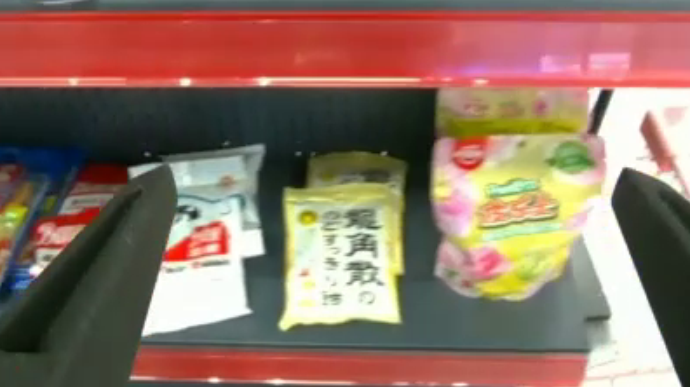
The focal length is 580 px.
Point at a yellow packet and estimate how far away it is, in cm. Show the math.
Pixel: (342, 248)
Opposite edges: (286, 258), (387, 253)
Span in the image = sqrt((387 - 286)^2 + (258 - 253)^2) = 101 px
True span ≈ 11.8 cm
Depth = focal length * true span / span in the image = 580 * 11.8 / 101 = 67.8 cm
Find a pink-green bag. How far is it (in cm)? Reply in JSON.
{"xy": [507, 206], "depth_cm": 57.4}
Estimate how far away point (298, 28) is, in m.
0.31
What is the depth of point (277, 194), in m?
0.76
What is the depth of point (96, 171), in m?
0.79
